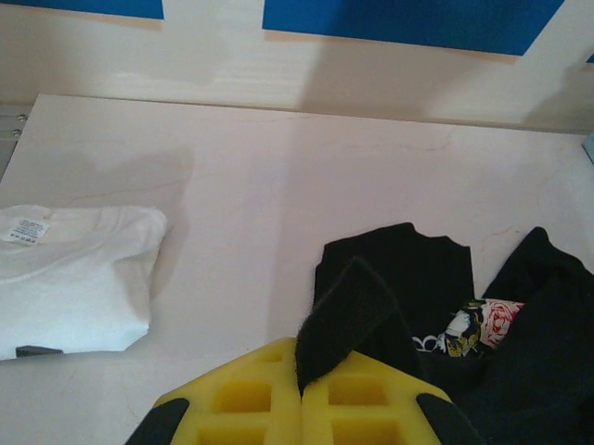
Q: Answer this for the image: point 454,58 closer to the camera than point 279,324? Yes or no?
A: no
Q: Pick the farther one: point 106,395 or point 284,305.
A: I'd go with point 284,305.
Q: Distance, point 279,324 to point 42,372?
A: I'd say 22.9 cm.
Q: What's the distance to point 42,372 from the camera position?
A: About 33.7 cm.
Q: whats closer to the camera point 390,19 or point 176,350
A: Point 176,350 sits closer.
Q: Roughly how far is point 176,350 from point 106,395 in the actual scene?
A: The distance is about 7.1 cm.
